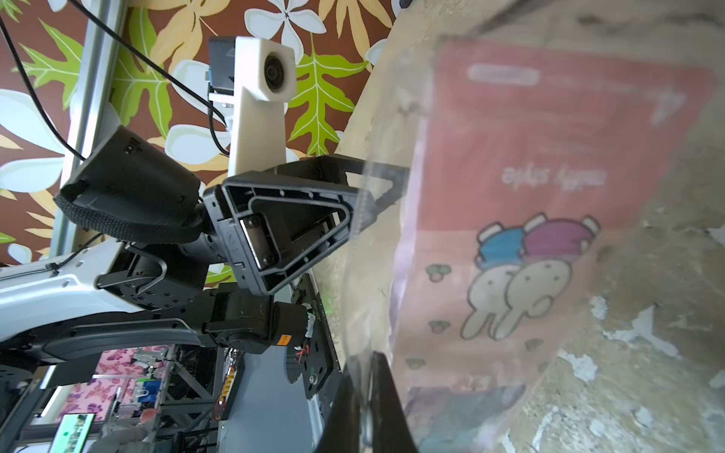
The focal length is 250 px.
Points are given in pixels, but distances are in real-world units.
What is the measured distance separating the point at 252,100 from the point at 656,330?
257mm

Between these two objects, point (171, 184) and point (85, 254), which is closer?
point (171, 184)

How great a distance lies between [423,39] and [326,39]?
22.6 centimetres

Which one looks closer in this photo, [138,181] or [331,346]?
[138,181]

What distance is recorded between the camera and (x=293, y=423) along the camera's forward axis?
400 millimetres

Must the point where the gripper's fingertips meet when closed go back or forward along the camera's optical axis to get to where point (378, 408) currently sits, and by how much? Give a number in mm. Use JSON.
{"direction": "back", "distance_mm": 26}

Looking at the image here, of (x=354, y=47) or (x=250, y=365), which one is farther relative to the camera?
(x=250, y=365)

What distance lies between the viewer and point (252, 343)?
1.147 feet

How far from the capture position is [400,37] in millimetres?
460

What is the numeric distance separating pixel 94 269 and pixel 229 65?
0.233 meters

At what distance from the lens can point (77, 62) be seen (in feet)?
1.336

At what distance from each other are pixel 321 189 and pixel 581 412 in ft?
0.619

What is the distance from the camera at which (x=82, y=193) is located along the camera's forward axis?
0.462ft

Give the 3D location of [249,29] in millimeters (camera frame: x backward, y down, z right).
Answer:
(-472, -340, -206)

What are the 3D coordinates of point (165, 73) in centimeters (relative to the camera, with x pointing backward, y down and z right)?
(-42.3, -23.7, -32.5)

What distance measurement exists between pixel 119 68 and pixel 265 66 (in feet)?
1.534

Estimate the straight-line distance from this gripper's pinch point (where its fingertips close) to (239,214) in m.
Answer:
0.096

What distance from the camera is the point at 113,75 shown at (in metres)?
0.428

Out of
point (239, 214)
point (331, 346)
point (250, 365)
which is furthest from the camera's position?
point (250, 365)

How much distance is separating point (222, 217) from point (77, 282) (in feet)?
0.690

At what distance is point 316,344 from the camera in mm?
398

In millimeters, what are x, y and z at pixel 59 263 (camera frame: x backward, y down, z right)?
(-257, 35, -304)

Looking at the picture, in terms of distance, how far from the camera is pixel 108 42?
0.393m

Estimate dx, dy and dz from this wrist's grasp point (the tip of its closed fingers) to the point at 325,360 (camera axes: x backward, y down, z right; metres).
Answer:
(-0.268, 0.129, -0.050)

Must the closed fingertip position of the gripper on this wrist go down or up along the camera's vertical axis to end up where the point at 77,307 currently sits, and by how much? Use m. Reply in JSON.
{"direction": "down", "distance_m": 0.022}

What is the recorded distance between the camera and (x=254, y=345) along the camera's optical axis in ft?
1.171

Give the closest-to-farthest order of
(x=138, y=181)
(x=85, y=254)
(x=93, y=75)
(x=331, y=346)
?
(x=138, y=181), (x=85, y=254), (x=331, y=346), (x=93, y=75)
